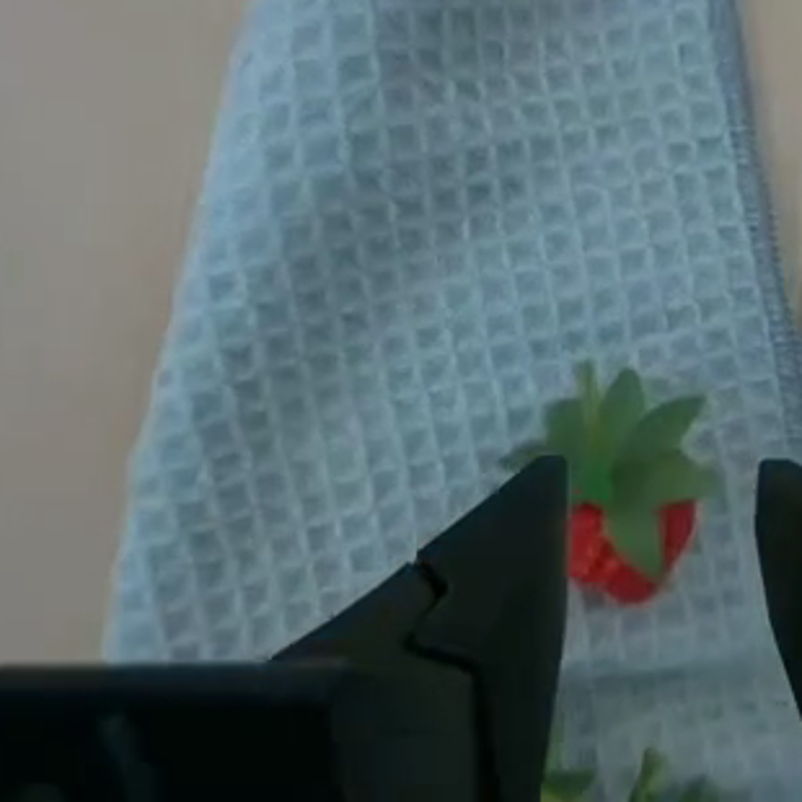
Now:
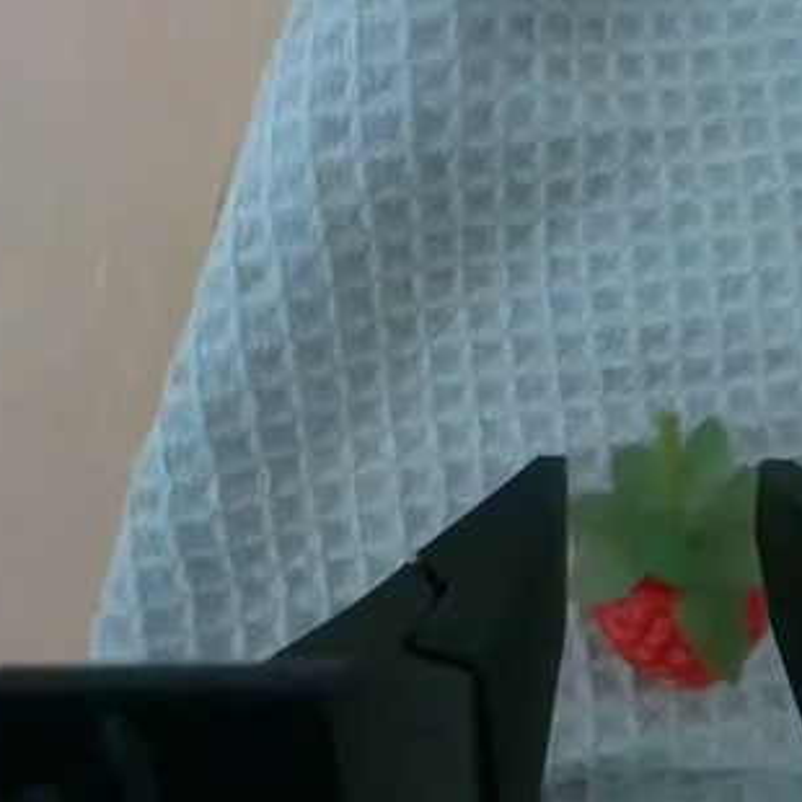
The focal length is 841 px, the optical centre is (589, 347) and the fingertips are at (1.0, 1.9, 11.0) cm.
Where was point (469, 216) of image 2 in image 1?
[403, 220]
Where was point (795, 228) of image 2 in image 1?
[681, 208]
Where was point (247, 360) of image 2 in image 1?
[224, 360]
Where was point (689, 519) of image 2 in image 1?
[612, 453]
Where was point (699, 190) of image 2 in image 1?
[597, 182]
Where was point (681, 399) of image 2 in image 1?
[599, 360]
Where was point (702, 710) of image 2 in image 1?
[643, 619]
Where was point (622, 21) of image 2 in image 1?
[517, 47]
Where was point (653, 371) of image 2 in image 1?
[573, 338]
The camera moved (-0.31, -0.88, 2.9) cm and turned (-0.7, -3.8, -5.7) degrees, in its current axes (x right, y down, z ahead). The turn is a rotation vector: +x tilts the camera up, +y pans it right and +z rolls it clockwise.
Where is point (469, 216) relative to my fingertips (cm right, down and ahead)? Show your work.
Same point in image 1: (403, 220)
Lens distortion: small
Without the rotation = (403, 220) rotated by (0.7, 3.8, 5.7) degrees = (474, 196)
Shift in y = 196 − 216 = -20 px
Pixels from centre = 196 − 347 = -151 px
Depth = (focal length × move down − pixels from centre × move ahead) / shift = (841 × (-0.88) − (-151) × 2.9) / (-20) = (-740.08 − (-437.9)) / (-20) = -302.18 / (-20) = 15.1 cm
Right of the camera = (x − centre x) × depth / focal length = (469 − 589) × 15.1 / 841 = -2.2 cm
Down from the camera = (y − centre y) × depth / focal length = (216 − 347) × 15.1 / 841 = -2.4 cm
From the fingertips = (right, down, depth) − fingertips = (-2.2, -2.4, 15.1) − (1.0, 1.9, 11.0) = (-3.2, -4.3, 4.1) cm
If I closed now, would that point be between the fingertips? no
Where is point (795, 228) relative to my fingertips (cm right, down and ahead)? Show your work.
Same point in image 1: (681, 208)
Lens distortion: small
Without the rotation = (681, 208) rotated by (0.7, 3.8, 5.7) degrees = (752, 209)
Shift in x = 752 − 795 = -43 px
Pixels from centre = 752 − 589 = 163 px
Depth = (focal length × move right − pixels from centre × move ahead) / shift = (841 × (-0.31) − 163 × 2.9) / (-43) = (-260.71 − 472.7) / (-43) = -733.41 / (-43) = 17.1 cm
Right of the camera = (x − centre x) × depth / focal length = (795 − 589) × 17.1 / 841 = 4.2 cm
Down from the camera = (y − centre y) × depth / focal length = (228 − 347) × 17.1 / 841 = -2.4 cm
From the fingertips = (right, down, depth) − fingertips = (4.2, -2.4, 17.1) − (1.0, 1.9, 11.0) = (3.2, -4.3, 6.1) cm
If I closed now, would that point be between the fingertips? no
